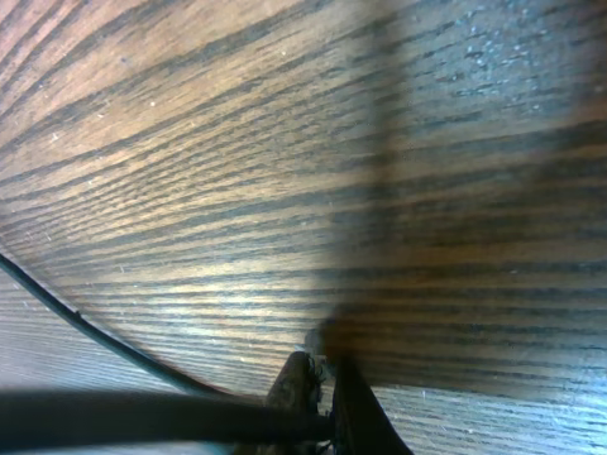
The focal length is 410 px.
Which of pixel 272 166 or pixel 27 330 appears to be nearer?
pixel 272 166

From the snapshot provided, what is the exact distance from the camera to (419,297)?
74mm

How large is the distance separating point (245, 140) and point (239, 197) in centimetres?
1.3

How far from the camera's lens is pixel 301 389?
7.5 cm

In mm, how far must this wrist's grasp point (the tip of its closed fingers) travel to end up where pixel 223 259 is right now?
37

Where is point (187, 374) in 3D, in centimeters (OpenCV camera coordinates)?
(-3.9, 5.0, 14.3)

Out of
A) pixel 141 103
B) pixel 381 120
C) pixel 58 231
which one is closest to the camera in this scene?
pixel 381 120

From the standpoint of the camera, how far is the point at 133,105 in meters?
0.09

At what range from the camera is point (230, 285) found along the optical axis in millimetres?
103

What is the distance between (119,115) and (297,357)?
0.213 ft

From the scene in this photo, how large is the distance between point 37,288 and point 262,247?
0.419ft

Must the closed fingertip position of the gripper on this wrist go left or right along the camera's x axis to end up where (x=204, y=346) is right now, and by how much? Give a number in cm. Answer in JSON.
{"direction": "left", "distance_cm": 3.6}

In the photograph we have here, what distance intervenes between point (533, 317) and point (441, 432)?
0.04m

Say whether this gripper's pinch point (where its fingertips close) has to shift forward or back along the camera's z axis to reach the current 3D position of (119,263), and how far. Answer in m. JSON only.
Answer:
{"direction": "forward", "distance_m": 0.032}

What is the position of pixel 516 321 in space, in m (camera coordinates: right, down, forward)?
(0.036, 0.016, 0.066)

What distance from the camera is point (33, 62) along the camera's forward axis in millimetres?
98

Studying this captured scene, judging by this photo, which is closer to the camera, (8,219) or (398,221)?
(398,221)

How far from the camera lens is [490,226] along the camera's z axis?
0.06 metres

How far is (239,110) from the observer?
0.242 ft

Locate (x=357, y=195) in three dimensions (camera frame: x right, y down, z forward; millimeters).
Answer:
(9, -6, 70)

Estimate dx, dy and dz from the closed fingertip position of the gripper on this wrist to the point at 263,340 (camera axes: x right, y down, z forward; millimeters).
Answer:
(-17, -5, 13)

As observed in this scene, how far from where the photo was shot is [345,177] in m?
0.07

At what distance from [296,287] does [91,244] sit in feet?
0.24

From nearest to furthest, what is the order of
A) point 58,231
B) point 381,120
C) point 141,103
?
point 381,120 → point 141,103 → point 58,231

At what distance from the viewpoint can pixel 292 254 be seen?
0.09 metres

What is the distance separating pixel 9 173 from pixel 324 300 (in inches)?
4.36
